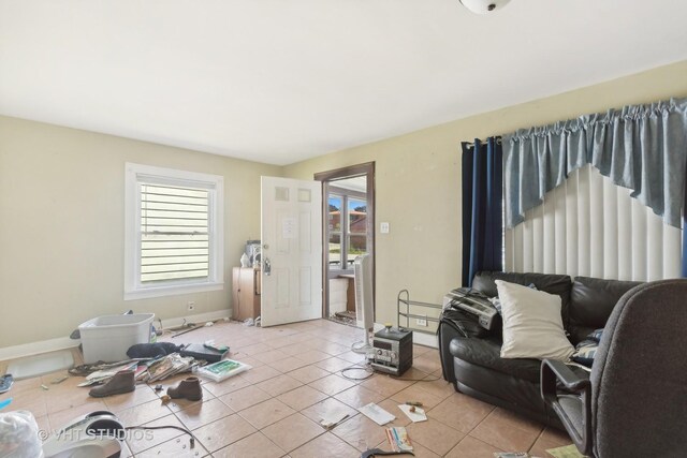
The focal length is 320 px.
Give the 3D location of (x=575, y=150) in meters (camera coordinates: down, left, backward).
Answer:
(-0.63, -1.88, -2.60)

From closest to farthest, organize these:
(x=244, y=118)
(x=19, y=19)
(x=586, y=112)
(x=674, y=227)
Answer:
(x=19, y=19) < (x=674, y=227) < (x=586, y=112) < (x=244, y=118)

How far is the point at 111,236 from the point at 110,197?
1.52 ft

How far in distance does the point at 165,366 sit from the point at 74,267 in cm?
180

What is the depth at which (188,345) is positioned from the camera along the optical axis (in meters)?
3.33

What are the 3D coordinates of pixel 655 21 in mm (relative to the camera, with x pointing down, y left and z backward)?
(-1200, -1807, -1859)

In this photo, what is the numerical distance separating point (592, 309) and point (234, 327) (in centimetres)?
388

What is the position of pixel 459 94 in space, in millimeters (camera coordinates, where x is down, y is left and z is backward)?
(-1186, -1029, -2836)

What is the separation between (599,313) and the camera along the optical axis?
2.26 m

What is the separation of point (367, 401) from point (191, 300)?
10.4 feet

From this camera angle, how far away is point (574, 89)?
2684 millimetres

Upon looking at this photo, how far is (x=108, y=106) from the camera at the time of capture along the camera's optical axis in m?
3.05

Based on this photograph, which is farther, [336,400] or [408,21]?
[336,400]

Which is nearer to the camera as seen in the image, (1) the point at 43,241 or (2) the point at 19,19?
(2) the point at 19,19

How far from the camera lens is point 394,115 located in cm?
331

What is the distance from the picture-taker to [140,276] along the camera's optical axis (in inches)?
161

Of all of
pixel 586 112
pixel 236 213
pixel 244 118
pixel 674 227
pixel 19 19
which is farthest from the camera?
pixel 236 213

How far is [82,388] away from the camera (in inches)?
101

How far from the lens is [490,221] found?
3.03 metres

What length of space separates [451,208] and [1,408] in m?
4.00

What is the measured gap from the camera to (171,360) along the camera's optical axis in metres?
2.94

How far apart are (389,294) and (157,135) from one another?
11.3 ft

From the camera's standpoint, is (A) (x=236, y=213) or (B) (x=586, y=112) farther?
(A) (x=236, y=213)
